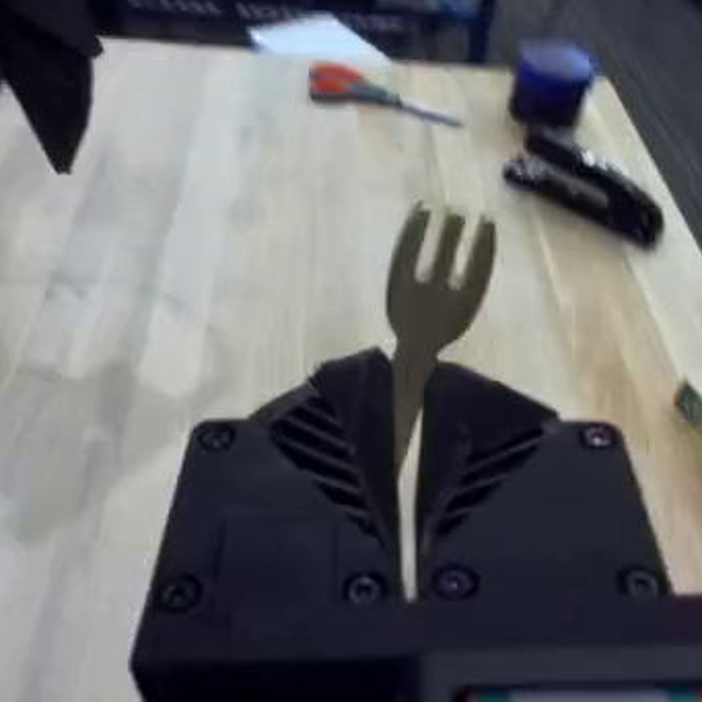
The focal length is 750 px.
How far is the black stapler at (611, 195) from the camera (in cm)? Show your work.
Actual size ~ 17.4 cm
Opposite edges: (525, 154), (662, 220)
Apparent size = sqrt((662 - 525)**2 + (220 - 154)**2) = 152 px
Depth = focal length * actual size / apparent size = 750 * 17.4 / 152 = 85.9 cm
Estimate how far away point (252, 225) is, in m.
0.738
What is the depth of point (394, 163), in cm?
84.6
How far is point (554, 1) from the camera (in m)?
3.557
